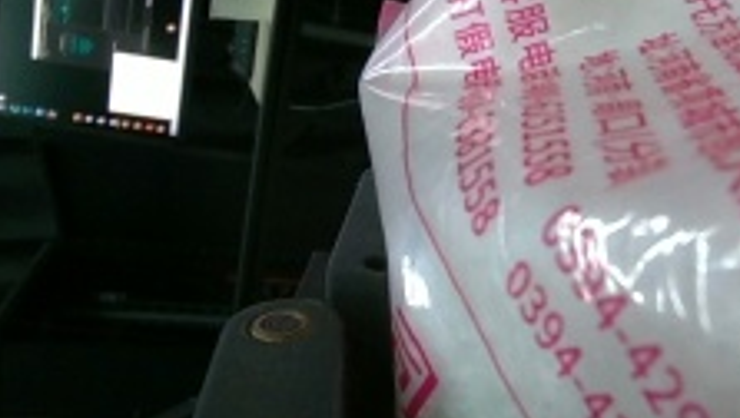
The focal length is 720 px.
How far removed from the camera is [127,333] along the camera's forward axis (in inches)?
85.87

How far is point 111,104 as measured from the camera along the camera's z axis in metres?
2.107

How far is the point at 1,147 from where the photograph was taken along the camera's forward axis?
2.508 metres

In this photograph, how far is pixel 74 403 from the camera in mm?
2084

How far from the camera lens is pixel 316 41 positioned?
6.083 ft

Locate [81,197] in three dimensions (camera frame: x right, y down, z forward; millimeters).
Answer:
(-881, -35, 2403)

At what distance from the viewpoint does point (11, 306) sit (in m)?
2.155

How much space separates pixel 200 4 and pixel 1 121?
0.611 metres

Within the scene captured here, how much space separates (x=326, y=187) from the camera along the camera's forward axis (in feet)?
6.037

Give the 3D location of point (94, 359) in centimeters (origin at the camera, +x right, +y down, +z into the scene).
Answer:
(-72.5, 40.6, 206.2)

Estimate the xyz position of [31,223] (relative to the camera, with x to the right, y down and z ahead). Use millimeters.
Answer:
(-1097, 50, 2571)

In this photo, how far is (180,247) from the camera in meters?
2.476

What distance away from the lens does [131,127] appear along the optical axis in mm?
2131
